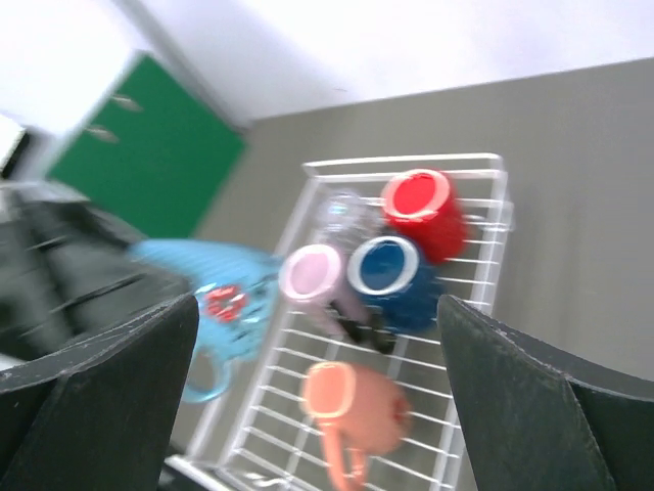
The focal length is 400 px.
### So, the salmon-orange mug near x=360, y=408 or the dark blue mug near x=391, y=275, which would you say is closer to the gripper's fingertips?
The salmon-orange mug

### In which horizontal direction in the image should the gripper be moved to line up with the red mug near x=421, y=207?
Right

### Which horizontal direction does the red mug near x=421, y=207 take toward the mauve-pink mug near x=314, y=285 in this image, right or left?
Left

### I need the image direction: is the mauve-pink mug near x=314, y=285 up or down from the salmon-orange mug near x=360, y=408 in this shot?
Up

